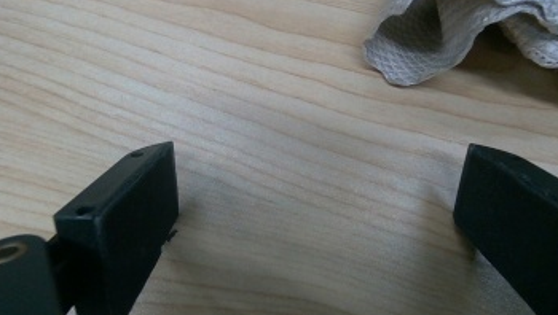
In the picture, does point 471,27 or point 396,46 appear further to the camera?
point 396,46

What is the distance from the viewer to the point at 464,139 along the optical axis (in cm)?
11.1

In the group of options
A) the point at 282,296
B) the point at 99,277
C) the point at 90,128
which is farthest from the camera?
the point at 90,128

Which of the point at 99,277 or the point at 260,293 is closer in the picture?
the point at 99,277

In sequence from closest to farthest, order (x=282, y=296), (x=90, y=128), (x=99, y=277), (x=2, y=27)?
(x=99, y=277), (x=282, y=296), (x=90, y=128), (x=2, y=27)

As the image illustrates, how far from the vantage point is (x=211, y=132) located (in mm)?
113

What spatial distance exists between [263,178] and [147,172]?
0.041 m

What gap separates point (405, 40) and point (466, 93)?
0.091 ft

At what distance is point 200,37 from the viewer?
0.132 meters

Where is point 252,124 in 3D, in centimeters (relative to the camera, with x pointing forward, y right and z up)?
(11.4, -0.9, 1.1)

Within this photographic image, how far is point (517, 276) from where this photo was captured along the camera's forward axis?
70mm

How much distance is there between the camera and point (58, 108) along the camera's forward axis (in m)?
0.118

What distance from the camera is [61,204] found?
0.339 feet

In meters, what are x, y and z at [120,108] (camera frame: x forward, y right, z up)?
(0.118, -0.054, 0.017)

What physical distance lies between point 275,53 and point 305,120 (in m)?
0.031

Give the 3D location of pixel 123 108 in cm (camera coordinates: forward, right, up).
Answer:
(11.8, -5.3, 1.7)

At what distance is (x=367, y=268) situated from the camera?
9.4cm

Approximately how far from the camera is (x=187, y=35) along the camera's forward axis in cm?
13.2

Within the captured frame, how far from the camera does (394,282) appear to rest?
3.65 inches

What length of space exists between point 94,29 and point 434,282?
147 millimetres

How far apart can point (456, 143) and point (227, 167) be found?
0.073 meters
